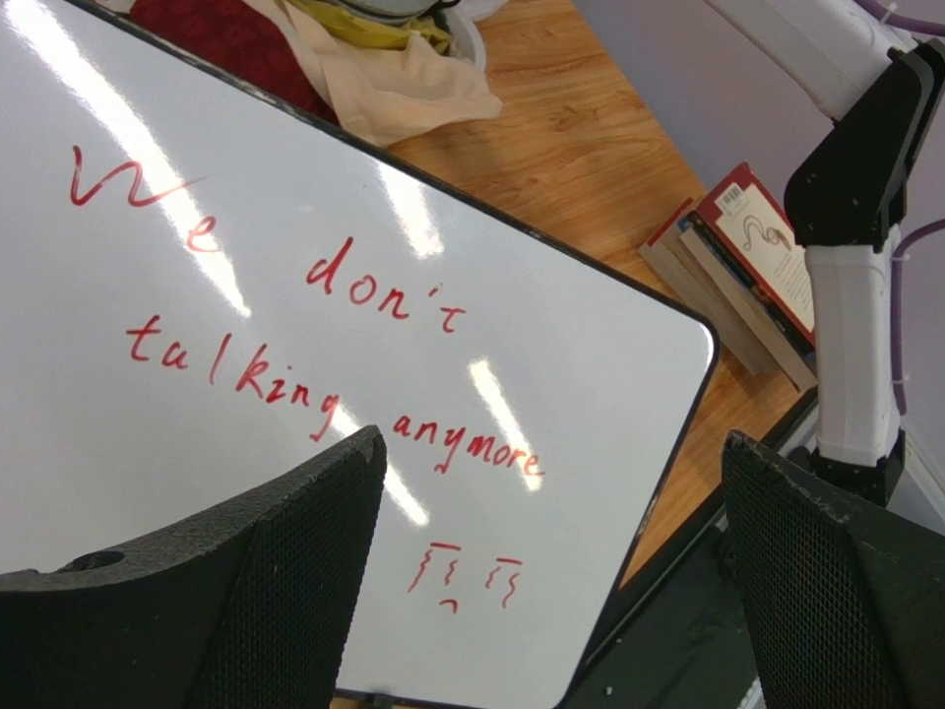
can u tell if the whiteboard located at (127, 303) is left or right of gripper

left

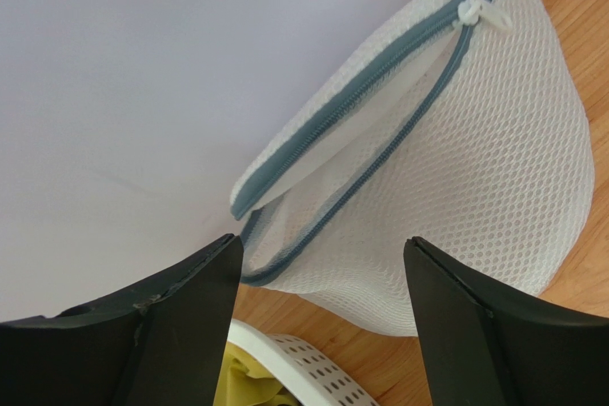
can u tell if the yellow garment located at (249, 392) is left or right of gripper

left

